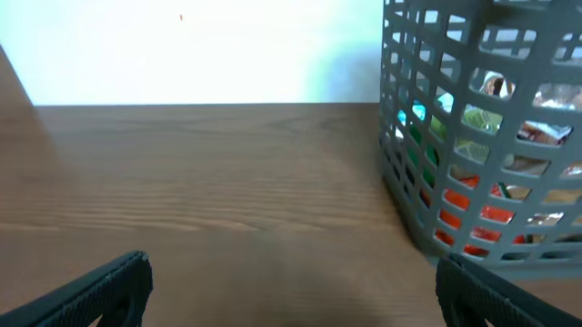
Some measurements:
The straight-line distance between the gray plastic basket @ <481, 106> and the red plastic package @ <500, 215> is 10 cm.
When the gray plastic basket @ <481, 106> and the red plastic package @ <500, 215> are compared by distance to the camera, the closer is the gray plastic basket.
